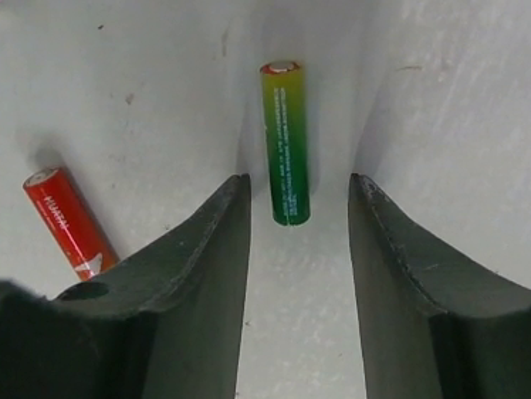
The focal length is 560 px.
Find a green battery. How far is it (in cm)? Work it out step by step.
Pixel: (283, 75)
Edges: (267, 144), (307, 142)
Size in pixels = sqrt((307 - 267)^2 + (144 - 142)^2) = 40 px
Real size ≈ 1.0 cm
Depth = focal length * real size / size in pixels = 560 * 1.0 / 40 = 14.0 cm
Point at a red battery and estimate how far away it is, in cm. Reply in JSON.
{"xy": [58, 203], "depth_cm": 14.7}
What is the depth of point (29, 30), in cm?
13.5
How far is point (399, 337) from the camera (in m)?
0.067
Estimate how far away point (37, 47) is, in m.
0.136
